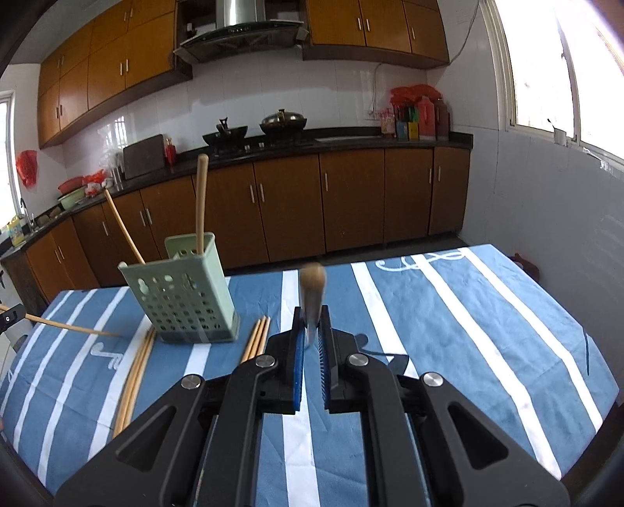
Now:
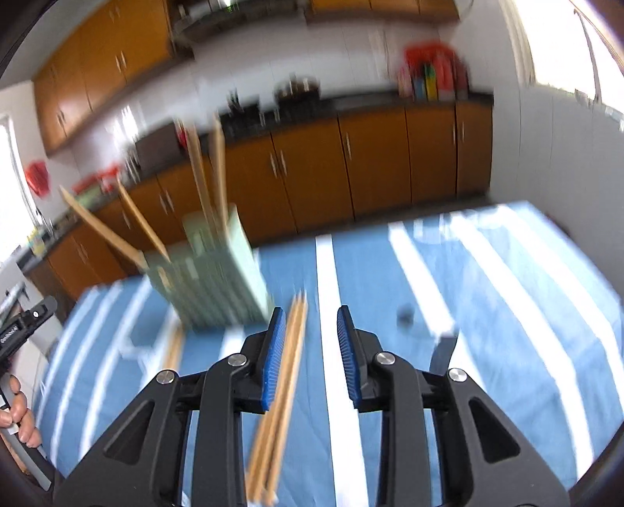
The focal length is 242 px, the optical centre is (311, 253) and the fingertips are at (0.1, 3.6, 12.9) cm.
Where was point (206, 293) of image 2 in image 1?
[179, 305]
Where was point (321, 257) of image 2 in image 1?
[287, 287]
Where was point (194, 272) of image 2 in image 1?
[170, 283]
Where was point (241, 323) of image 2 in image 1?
[208, 338]
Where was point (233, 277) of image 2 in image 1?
[205, 293]
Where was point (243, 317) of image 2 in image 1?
[211, 332]
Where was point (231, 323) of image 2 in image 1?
[199, 337]
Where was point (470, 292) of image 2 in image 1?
[426, 319]
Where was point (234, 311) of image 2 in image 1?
[203, 326]
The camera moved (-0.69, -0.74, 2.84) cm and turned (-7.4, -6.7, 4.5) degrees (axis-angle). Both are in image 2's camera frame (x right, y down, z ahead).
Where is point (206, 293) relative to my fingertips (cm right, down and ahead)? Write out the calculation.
Match in image 1: (179, 305)
Lens distortion: too large to triangulate
Estimated depth ≈ 25.8 cm
Right of the camera ≈ -12.1 cm
Down from the camera ≈ 4.6 cm
Offset = (right, down, depth) − fingertips = (-12.1, 4.6, 25.8) − (0.1, 3.6, 12.9) = (-12.2, 1.0, 12.9) cm
Between the fingers? no
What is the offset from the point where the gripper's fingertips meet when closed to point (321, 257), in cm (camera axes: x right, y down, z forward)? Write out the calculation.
Match in image 1: (287, 287)
Lens distortion: small
With the camera's turn undone = (287, 287) rotated by (7.4, 6.7, -4.5) degrees = (317, 256)
Parallax in x = 317 − 321 = -4 px, too small to triangulate
Estimated depth ≈ 39.0 cm
Right of the camera = (x − centre x) × depth / focal length = (321 − 311) × 39.0 / 242 = 1.6 cm
Down from the camera = (y − centre y) × depth / focal length = (257 − 253) × 39.0 / 242 = 0.6 cm
Offset = (right, down, depth) − fingertips = (1.6, 0.6, 39.0) − (0.1, 3.6, 12.9) = (1.5, -3.0, 26.1) cm
Between the fingers? no
